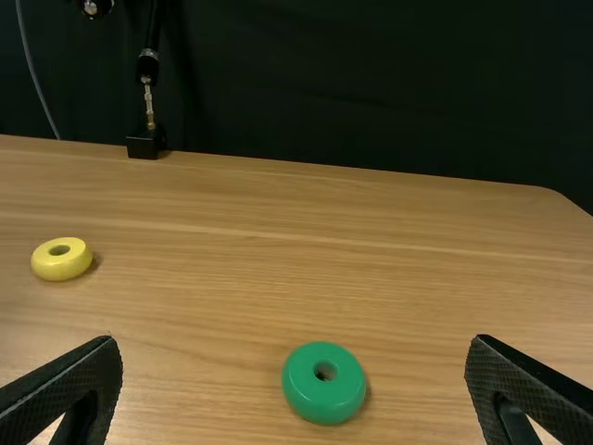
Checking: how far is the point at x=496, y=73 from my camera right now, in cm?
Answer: about 60.0 cm
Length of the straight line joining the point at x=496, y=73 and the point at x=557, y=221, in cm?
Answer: about 26.6 cm
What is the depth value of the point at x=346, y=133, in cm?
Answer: about 67.4 cm
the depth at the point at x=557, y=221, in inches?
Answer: about 20.3 in
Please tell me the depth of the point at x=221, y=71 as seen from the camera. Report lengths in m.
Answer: about 0.643 m
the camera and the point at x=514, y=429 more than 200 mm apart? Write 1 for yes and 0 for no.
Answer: 0
